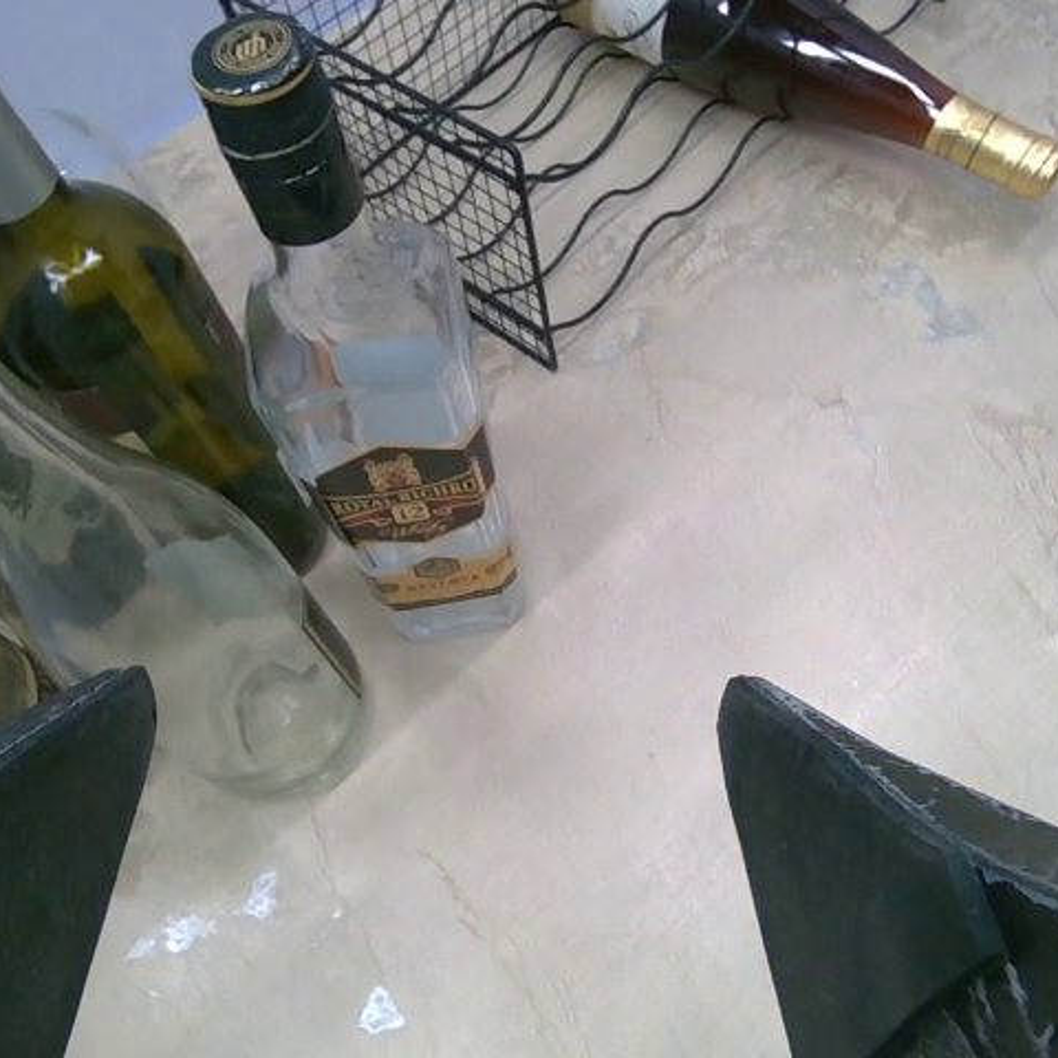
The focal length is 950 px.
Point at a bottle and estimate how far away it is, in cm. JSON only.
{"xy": [362, 358], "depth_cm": 26.8}
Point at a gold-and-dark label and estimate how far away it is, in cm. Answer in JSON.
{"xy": [408, 494], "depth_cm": 32.3}
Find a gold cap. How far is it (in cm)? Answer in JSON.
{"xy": [997, 148], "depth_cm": 47.1}
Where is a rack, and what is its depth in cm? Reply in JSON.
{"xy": [452, 71], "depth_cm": 61.8}
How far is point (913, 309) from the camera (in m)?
0.487
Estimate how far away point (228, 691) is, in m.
0.314
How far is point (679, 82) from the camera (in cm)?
58.5
